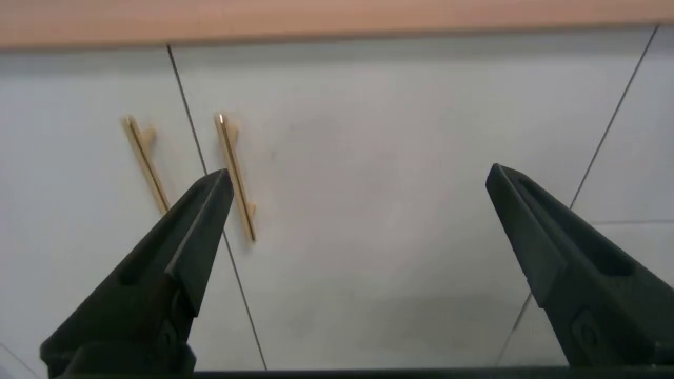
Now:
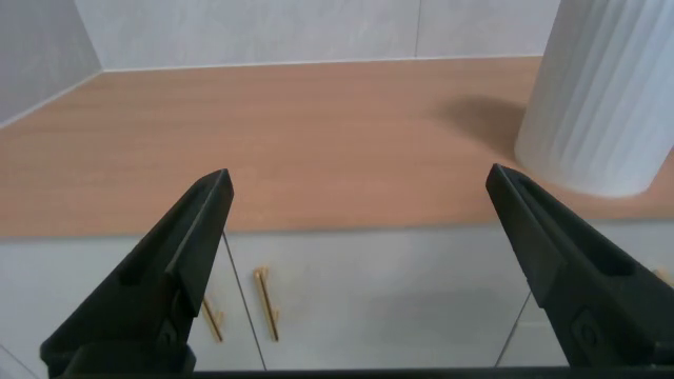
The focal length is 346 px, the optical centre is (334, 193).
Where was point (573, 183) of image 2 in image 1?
out of view
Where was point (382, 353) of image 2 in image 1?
[393, 275]
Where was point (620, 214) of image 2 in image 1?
out of view
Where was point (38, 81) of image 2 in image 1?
out of view
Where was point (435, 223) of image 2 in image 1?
[478, 16]
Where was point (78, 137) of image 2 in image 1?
out of view
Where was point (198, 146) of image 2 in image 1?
out of view
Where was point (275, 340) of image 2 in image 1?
[251, 241]
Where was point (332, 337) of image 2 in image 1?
[328, 246]
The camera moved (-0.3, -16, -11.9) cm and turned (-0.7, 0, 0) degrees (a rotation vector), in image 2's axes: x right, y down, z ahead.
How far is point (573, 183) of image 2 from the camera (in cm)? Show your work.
Same point in image 1: out of view, so can't triangulate
Depth ≈ 37.1 cm
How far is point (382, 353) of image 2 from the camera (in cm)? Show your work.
Same point in image 1: (393, 275)
Lens distortion: small
With the camera's turn undone = (393, 275) rotated by (0.7, 0, 0) degrees = (393, 271)
Disparity in y = 271 - 353 = -82 px
Pixels from centre = 271 - 193 = 78 px
Depth = (focal length × move down - pixels from centre × move ahead) / disparity = (346 × (-16) - 78 × (-11.9)) / (-82) = (-5536 - (-928.2)) / (-82) = -4607.8 / (-82) = 56.2 cm
